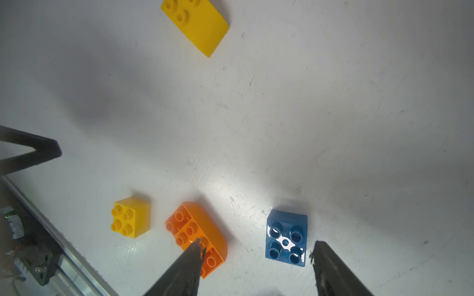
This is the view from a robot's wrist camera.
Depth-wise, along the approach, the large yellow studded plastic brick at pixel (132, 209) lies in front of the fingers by 2.6in.
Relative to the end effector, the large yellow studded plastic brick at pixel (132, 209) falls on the left.
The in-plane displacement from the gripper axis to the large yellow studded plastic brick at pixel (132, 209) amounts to 4.7in left and 1.5in down.
